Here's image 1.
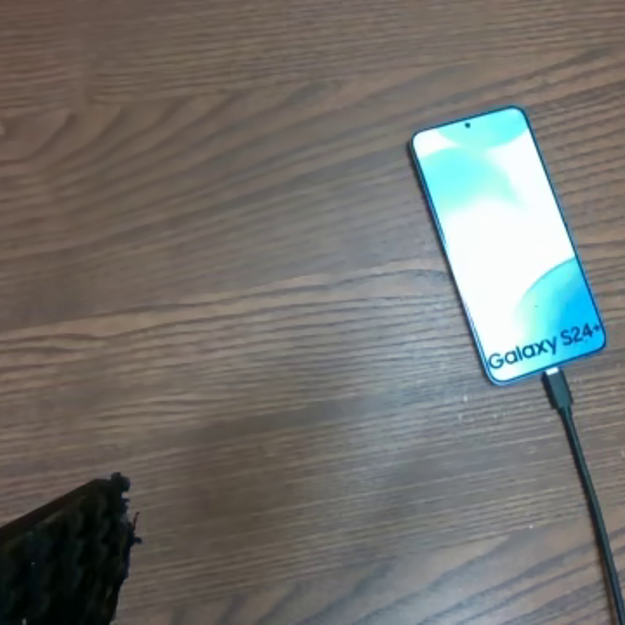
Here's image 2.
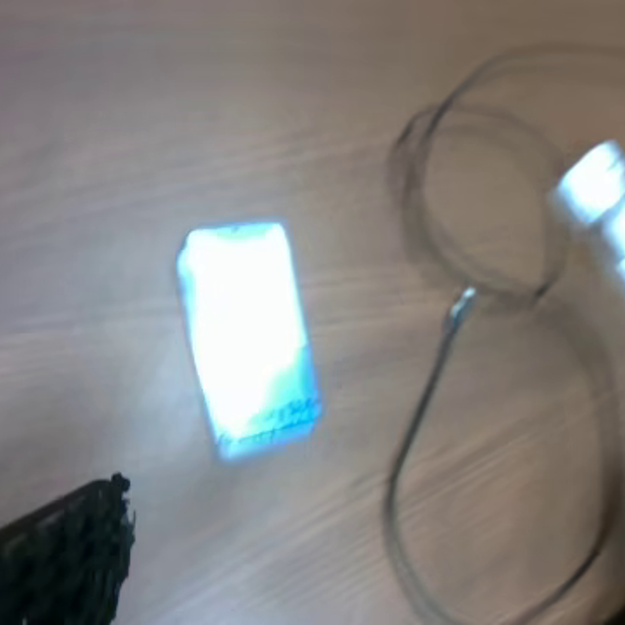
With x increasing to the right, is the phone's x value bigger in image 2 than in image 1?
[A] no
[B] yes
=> A
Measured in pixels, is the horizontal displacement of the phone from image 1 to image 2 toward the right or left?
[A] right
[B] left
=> B
